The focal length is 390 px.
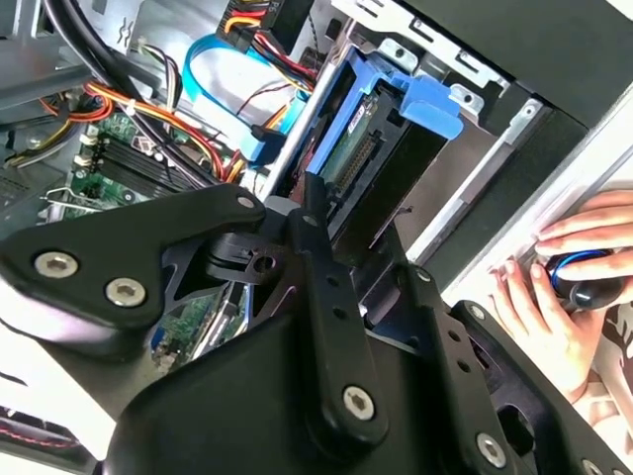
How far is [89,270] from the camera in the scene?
0.218 feet

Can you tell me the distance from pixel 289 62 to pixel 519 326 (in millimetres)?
353

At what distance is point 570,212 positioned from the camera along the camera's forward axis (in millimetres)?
369

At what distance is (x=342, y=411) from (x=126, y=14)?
0.276 meters

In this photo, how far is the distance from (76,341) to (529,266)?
0.417 meters

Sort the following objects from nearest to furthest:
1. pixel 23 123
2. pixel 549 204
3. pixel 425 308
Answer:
1. pixel 425 308
2. pixel 23 123
3. pixel 549 204

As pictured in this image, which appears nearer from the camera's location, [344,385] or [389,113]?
[344,385]

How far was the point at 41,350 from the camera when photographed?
0.202ft

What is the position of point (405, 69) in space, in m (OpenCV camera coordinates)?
(0.037, -0.069, 0.161)

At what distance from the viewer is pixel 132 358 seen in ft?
0.221

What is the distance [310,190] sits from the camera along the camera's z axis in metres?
0.132

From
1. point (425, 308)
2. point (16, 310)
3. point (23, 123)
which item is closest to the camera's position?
point (16, 310)

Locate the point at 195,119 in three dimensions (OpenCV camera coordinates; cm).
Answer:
(-10.1, -9.8, 33.0)

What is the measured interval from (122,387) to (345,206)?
0.089 metres

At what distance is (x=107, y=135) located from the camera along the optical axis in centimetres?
32.4

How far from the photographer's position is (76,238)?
0.233 feet

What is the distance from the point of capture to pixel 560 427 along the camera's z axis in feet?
0.277

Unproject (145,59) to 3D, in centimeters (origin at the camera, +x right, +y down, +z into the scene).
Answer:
(-13.3, -13.7, 30.4)

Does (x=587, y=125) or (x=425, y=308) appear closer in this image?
(x=425, y=308)

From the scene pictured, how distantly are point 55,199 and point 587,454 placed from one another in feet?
1.281

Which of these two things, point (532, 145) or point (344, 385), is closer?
point (344, 385)

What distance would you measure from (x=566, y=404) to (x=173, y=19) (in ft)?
1.095

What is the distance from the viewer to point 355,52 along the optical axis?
0.536ft
